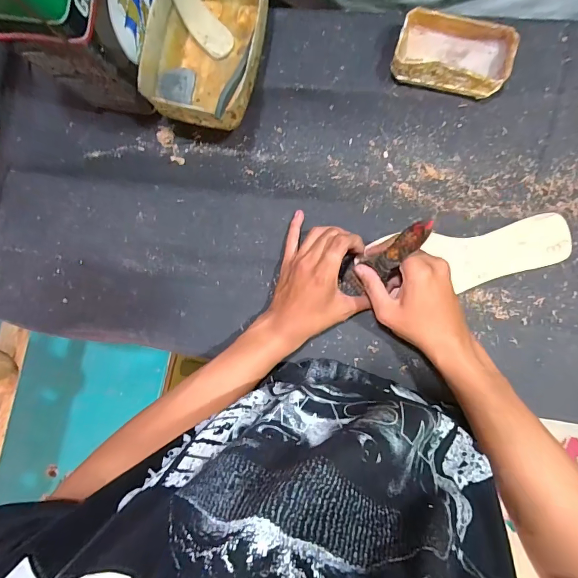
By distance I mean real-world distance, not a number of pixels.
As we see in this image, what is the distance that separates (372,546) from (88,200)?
0.520 metres

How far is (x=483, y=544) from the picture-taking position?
31.0 centimetres

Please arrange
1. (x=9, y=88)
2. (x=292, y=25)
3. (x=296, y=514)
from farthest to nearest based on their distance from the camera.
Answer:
(x=9, y=88) > (x=292, y=25) > (x=296, y=514)

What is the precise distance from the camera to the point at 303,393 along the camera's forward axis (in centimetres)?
33.7

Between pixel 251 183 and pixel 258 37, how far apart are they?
0.165 metres

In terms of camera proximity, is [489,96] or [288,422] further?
[489,96]

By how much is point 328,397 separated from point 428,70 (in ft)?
1.245

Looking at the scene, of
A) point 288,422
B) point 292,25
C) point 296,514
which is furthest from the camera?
point 292,25

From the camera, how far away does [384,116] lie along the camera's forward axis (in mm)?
490

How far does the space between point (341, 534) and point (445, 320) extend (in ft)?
0.766

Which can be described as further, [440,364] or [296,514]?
[440,364]

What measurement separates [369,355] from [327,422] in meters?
0.178

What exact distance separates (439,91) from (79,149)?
1.631 feet

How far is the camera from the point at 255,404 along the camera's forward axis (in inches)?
13.42

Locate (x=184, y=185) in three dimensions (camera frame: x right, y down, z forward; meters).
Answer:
(-0.141, -0.139, 0.513)

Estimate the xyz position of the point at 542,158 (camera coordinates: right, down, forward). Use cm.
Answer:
(31.5, -16.2, 47.4)

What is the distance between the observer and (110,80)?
1.409ft

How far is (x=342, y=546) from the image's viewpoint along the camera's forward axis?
0.211 m

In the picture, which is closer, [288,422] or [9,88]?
[288,422]

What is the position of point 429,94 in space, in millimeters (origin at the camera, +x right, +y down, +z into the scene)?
(173, -240, 471)

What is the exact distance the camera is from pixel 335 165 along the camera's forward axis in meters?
0.510

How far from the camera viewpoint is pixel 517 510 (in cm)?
33.3

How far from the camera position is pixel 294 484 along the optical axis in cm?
21.8
